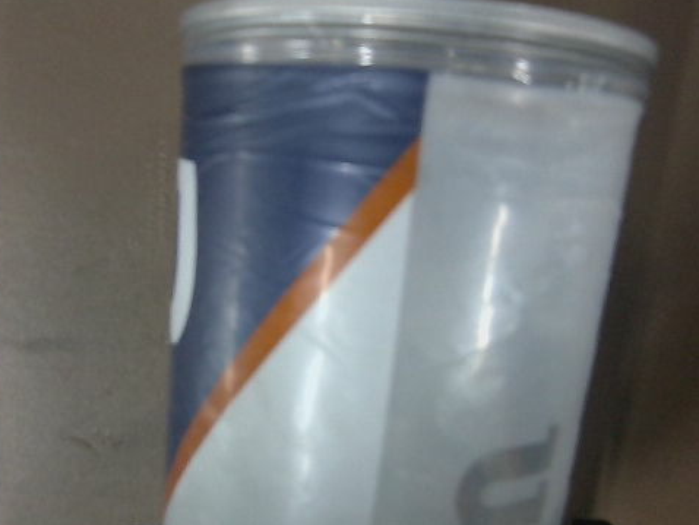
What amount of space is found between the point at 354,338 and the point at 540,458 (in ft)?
0.13

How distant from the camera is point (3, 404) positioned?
0.16m

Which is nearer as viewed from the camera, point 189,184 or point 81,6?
point 189,184

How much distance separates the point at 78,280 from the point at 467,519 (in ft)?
0.35

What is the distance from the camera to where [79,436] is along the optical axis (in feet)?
0.55

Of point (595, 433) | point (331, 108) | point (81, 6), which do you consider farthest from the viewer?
point (595, 433)

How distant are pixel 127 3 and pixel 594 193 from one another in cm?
10.7

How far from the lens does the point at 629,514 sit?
0.18 m

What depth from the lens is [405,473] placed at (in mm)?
99

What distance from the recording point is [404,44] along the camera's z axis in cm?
9.5

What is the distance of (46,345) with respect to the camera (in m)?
0.16

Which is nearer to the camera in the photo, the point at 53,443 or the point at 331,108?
the point at 331,108

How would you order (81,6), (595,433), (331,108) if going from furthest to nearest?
(595,433), (81,6), (331,108)

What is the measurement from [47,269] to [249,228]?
0.08 metres

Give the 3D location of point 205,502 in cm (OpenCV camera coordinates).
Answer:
(-2.2, 3.7, 10.2)

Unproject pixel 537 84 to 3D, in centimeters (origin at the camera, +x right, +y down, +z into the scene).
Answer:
(2.7, -2.5, 10.1)

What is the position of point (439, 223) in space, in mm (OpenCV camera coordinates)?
(12, -5, 95)

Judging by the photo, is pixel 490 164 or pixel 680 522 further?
pixel 680 522

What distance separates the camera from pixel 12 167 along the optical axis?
0.508 feet

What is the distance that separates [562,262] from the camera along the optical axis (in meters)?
0.11

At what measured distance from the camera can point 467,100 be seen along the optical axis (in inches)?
3.71

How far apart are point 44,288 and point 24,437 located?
39 mm

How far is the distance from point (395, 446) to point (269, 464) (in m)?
0.02
